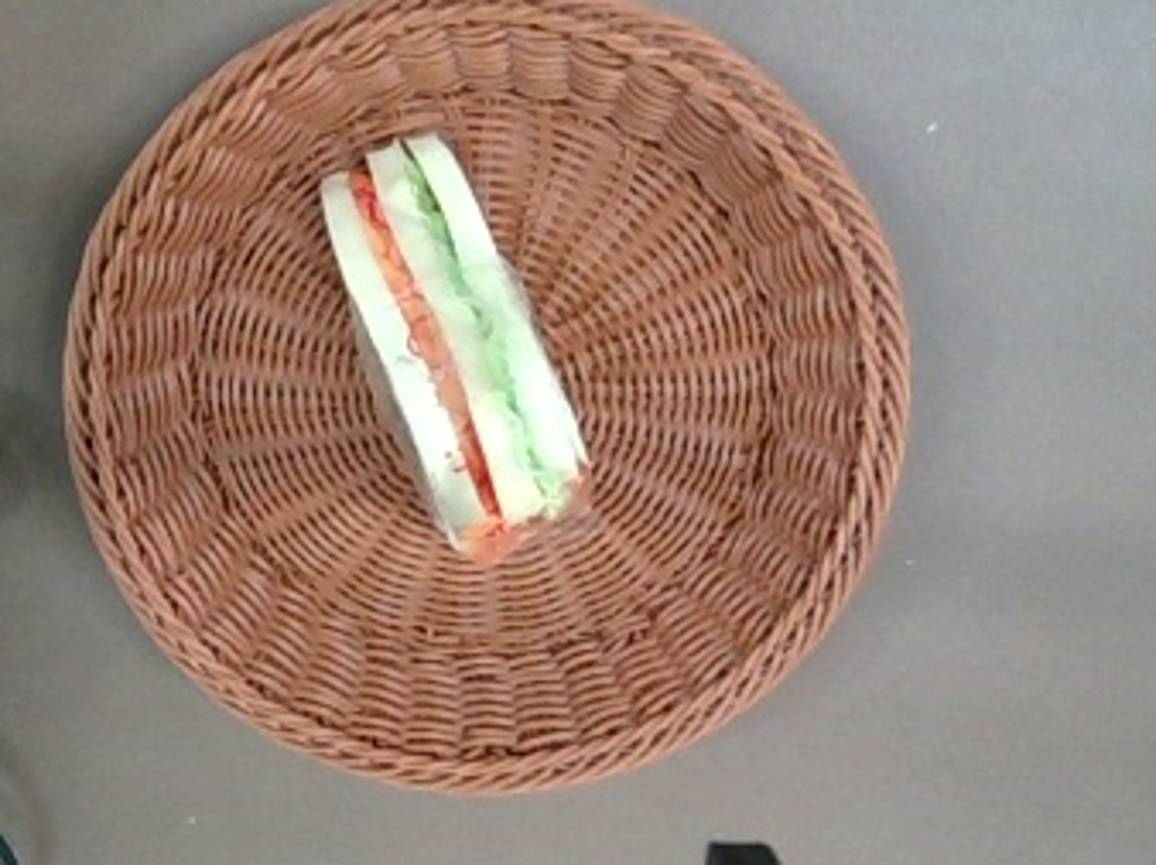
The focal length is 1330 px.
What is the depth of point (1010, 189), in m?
0.486
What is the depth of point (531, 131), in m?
0.476
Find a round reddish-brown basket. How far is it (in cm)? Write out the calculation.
Position in the image: (179, 490)
Edge pixels: (63, 384), (908, 384)
Apparent size = 908 - 63 = 845 px
Real size ~ 29.3 cm
Distance = focal length * real size / apparent size = 1330 * 29.3 / 845 = 46.1 cm
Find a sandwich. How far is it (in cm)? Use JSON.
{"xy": [456, 340], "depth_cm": 41.8}
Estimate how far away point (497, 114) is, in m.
0.476
